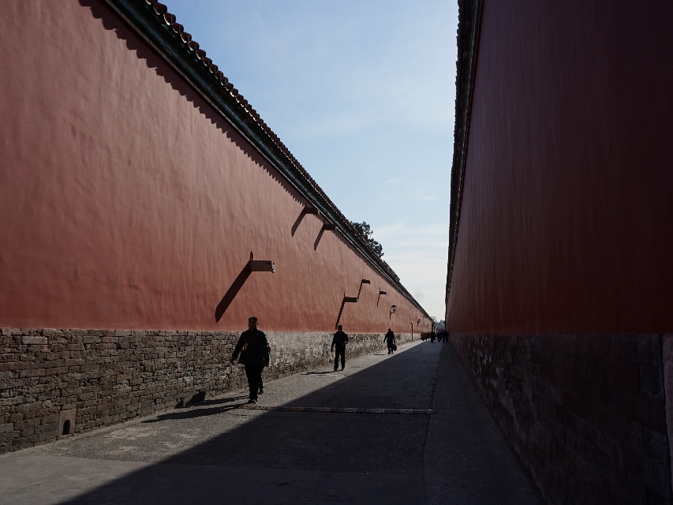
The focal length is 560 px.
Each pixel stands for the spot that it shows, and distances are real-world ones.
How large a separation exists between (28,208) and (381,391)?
6.85m

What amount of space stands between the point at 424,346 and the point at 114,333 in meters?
34.2

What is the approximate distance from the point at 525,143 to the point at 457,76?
6.52m

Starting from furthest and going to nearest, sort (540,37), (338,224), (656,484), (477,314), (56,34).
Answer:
(338,224) > (477,314) > (56,34) > (540,37) > (656,484)

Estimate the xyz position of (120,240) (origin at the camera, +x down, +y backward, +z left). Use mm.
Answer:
(-157, -7125, 2788)

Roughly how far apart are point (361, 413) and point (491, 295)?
2.47 metres

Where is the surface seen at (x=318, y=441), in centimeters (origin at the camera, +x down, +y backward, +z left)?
(203, -599, 20)

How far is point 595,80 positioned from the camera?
96.0 inches

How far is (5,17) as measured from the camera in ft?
18.0

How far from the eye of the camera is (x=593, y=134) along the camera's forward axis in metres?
2.50

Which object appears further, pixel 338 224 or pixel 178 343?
pixel 338 224

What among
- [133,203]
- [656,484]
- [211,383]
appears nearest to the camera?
[656,484]

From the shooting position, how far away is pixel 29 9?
19.0ft

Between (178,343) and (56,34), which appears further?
(178,343)

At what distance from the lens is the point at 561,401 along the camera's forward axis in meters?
3.18

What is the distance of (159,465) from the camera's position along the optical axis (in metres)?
4.95

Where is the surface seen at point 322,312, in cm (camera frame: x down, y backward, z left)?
(188, -1740, 45)

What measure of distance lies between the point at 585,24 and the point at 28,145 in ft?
17.5

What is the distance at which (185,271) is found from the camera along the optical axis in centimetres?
877

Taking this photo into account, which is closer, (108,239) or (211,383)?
(108,239)

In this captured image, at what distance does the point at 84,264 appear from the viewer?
253 inches

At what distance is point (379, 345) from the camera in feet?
96.4

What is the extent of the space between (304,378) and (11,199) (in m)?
8.65
